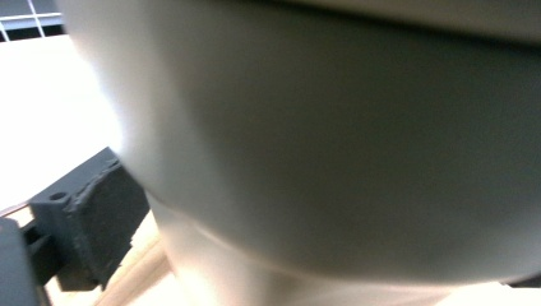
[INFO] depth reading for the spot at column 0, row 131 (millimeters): 185
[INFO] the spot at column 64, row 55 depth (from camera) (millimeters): 298
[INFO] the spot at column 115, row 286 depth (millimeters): 129
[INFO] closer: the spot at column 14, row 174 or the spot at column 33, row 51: spot at column 14, row 174
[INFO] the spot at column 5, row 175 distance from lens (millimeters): 157
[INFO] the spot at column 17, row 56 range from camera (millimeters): 286
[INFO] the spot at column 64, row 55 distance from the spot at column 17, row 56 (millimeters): 42
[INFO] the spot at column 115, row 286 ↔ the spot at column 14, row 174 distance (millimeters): 95
